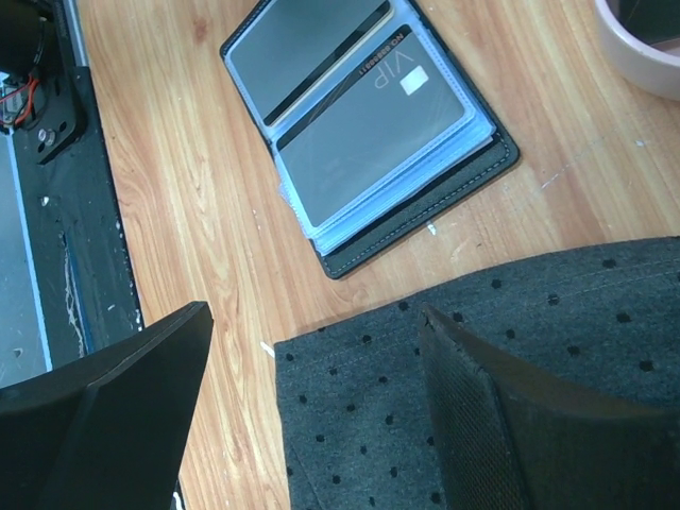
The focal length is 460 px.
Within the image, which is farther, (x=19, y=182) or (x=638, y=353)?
(x=19, y=182)

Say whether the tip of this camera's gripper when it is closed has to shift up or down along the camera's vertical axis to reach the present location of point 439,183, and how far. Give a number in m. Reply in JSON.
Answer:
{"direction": "up", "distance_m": 0.050}

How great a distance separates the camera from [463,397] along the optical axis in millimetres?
97

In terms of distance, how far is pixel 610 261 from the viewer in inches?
6.45

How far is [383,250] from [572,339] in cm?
8.6

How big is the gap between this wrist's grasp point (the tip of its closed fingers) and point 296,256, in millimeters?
98

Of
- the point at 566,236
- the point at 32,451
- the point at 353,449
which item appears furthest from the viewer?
the point at 353,449

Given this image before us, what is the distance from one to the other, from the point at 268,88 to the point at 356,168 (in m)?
0.075

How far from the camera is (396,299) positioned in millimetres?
215

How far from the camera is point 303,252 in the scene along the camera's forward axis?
0.242 metres

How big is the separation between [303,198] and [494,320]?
4.06 inches

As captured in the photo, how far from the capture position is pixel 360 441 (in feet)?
0.707

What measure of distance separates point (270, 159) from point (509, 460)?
211mm

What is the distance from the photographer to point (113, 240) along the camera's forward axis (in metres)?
0.329

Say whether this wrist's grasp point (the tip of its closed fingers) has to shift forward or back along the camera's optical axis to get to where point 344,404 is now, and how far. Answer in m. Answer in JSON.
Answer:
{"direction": "forward", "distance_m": 0.067}

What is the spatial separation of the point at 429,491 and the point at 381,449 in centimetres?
2.6

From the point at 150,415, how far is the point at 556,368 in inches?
5.73

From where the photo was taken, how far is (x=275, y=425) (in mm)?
251

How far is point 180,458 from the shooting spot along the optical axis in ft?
0.393

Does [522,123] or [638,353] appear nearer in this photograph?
[638,353]

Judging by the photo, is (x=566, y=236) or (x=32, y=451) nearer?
(x=32, y=451)

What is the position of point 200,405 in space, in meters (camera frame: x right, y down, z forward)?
(-0.087, 0.093, 0.280)

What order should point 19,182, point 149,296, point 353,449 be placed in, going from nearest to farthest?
point 353,449
point 149,296
point 19,182

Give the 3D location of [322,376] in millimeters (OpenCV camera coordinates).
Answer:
(-8, 57, 215)

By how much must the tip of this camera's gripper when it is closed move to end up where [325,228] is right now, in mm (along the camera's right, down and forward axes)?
(3, -31, 67)

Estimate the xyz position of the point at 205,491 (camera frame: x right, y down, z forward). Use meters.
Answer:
(-0.083, 0.145, 0.277)

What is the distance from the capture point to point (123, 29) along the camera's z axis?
1.072 ft
